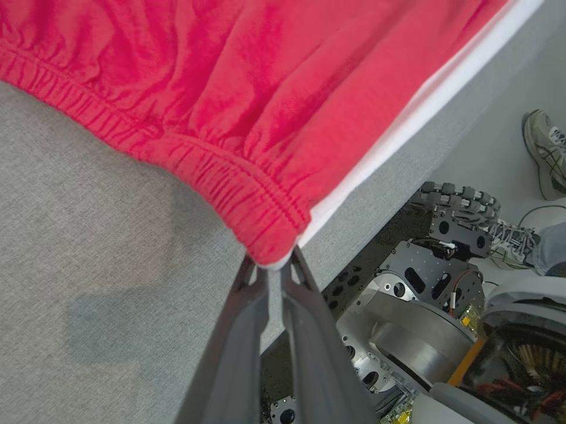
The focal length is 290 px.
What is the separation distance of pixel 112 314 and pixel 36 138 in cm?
11.1

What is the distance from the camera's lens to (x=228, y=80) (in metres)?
0.15

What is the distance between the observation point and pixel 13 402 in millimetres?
159

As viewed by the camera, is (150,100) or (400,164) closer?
(150,100)

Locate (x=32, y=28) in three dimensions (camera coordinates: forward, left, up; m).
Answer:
(0.133, 0.123, 0.090)

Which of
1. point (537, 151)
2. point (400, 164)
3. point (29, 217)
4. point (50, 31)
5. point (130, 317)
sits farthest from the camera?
point (537, 151)

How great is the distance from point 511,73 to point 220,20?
1.093 feet

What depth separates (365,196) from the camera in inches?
9.69

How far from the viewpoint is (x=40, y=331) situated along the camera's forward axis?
0.532 feet

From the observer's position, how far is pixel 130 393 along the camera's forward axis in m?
0.18

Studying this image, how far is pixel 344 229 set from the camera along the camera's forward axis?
0.24 m

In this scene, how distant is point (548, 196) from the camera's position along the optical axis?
80.9 cm

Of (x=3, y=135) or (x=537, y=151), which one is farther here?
(x=537, y=151)

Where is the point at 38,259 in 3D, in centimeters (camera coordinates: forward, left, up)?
(15.9, 13.8, -2.7)

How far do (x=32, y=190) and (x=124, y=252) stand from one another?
6.0 cm

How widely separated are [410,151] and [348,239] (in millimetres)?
100

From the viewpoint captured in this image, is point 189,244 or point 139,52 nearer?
point 139,52

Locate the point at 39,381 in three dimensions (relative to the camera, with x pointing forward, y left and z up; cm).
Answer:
(16.4, 14.3, -9.9)

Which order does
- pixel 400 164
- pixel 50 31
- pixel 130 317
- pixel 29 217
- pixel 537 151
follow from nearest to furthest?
pixel 50 31 < pixel 29 217 < pixel 130 317 < pixel 400 164 < pixel 537 151

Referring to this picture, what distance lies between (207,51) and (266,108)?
0.170ft

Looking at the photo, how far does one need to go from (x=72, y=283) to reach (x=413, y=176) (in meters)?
0.27

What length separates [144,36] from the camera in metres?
0.15

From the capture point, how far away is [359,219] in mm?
247
